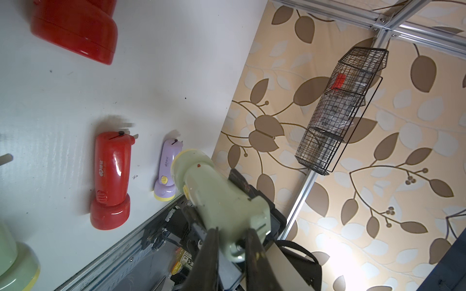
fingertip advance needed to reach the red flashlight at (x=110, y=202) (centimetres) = 9.4
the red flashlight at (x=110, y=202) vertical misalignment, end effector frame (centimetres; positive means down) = 6.8
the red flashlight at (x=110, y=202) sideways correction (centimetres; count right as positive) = -15.7
